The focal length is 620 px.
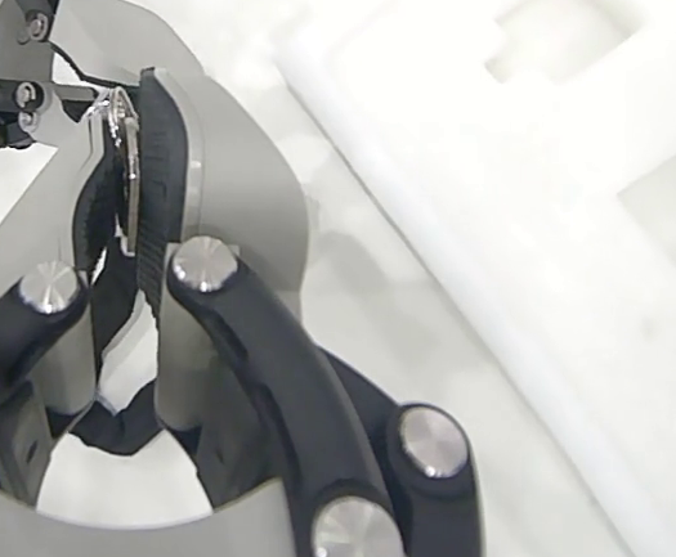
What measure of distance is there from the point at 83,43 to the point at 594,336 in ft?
0.751

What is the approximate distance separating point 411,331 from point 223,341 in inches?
10.10

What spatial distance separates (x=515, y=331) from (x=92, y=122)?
0.218 m

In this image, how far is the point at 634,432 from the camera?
29.0 cm

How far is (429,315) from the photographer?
332 mm

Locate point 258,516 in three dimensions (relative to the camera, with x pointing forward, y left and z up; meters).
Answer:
(0.070, 0.009, -0.024)

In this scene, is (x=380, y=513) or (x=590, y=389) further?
(x=590, y=389)

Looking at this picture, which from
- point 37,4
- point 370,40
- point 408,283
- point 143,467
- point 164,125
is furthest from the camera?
point 143,467

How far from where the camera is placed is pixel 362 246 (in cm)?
33.3

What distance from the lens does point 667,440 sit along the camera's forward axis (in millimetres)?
289

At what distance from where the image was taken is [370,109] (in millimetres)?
288

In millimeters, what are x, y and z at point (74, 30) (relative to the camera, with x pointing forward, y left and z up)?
(167, 79, 73)

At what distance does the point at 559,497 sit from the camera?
1.091ft

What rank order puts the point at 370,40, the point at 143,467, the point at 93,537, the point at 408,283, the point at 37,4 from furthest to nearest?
the point at 143,467
the point at 408,283
the point at 370,40
the point at 37,4
the point at 93,537

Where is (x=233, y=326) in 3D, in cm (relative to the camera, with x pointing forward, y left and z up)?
(8.2, 1.4, -0.7)

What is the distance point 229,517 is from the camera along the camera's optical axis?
6.9 cm

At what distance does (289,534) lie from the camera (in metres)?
0.070

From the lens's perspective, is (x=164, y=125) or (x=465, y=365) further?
(x=465, y=365)

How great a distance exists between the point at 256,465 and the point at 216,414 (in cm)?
1.3

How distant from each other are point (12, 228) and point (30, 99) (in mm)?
120

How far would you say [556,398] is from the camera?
291 millimetres

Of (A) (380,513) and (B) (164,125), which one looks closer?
(A) (380,513)
